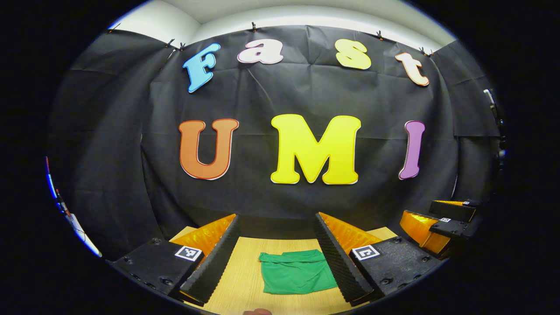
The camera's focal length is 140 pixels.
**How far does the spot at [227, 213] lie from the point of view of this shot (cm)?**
48.8

